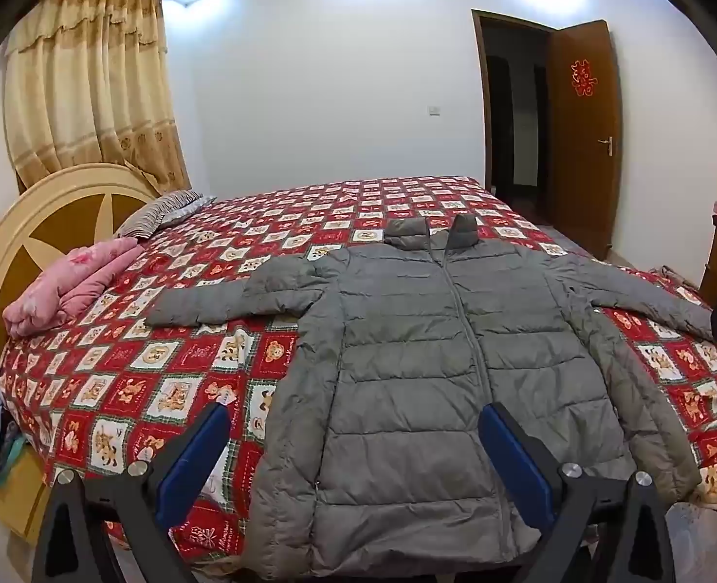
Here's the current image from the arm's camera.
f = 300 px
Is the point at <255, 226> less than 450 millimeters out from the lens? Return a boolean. false
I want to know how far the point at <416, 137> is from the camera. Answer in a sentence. The point at <416, 137> sits 84.4 inches from the camera.
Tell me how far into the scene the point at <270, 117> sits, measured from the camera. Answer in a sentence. From the lens, the point at <270, 117> is about 81.3 inches away.
